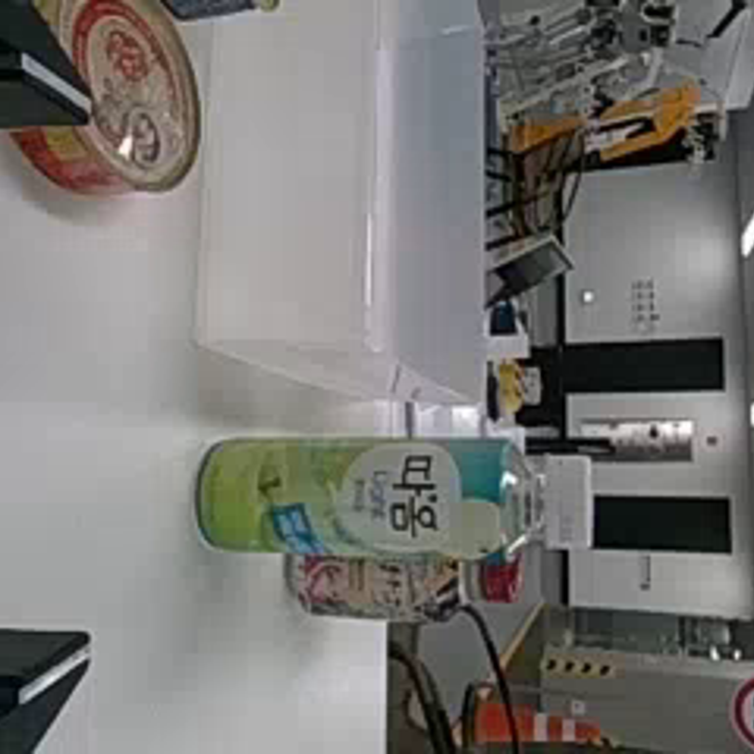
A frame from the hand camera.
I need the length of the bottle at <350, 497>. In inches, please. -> 6.0
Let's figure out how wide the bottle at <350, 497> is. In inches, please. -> 1.9
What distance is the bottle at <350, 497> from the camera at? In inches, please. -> 11.2
